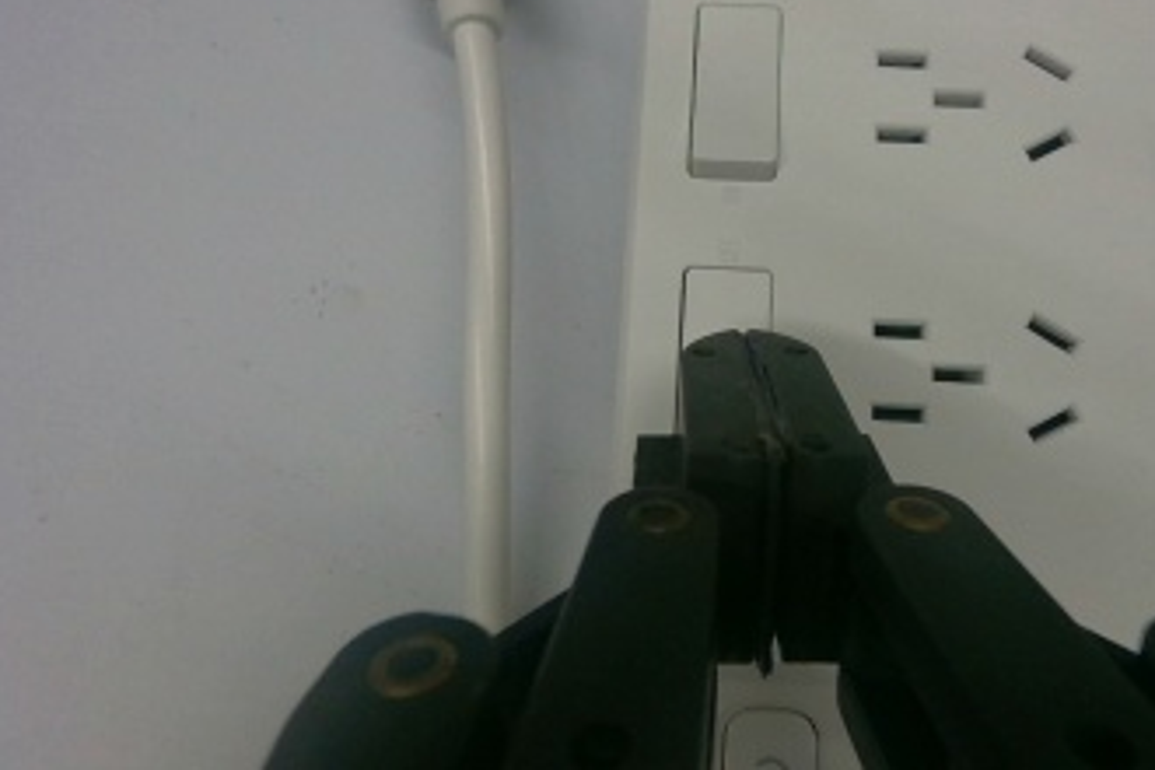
**Question:** which way would the power strip at (904, 201) have to go, left or right, to be in the middle of the frame horizontally?
**Answer:** left

**Question:** Image-space vertical direction needed to move the power strip at (904, 201) onto the switch at (736, 29): up or down?
**Answer:** up

